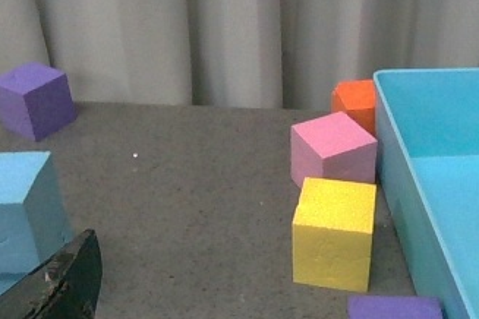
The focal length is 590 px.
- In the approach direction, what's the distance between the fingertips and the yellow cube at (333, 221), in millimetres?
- 263 millimetres
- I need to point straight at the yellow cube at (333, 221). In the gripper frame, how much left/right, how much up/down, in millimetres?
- Right: 30 millimetres / down: 218 millimetres
